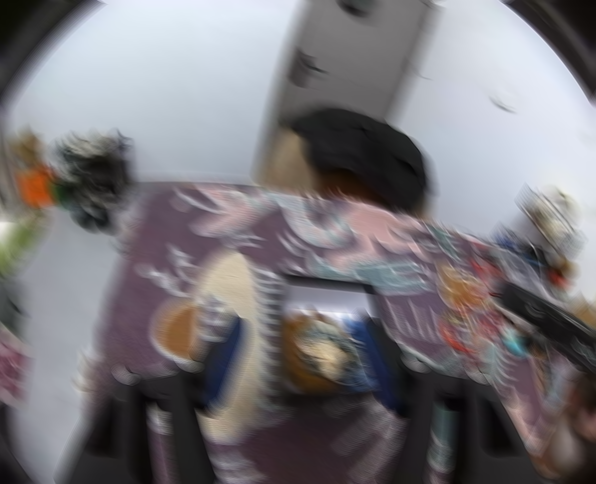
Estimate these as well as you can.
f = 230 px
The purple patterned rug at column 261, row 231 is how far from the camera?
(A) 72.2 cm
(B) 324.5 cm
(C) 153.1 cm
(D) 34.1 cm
(D)
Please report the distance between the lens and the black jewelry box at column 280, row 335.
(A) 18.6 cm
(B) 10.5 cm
(A)
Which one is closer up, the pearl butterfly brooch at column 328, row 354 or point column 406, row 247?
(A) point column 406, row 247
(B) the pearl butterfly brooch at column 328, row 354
(B)
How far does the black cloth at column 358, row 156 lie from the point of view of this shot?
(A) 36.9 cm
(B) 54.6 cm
(B)
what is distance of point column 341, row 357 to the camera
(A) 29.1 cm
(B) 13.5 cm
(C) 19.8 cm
(C)
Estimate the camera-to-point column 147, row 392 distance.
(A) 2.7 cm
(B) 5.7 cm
(B)
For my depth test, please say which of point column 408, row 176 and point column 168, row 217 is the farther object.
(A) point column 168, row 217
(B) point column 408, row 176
(B)
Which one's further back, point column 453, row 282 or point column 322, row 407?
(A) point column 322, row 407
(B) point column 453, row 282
(B)
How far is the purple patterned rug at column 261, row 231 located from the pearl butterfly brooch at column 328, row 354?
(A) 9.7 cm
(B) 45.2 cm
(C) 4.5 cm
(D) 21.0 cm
(D)
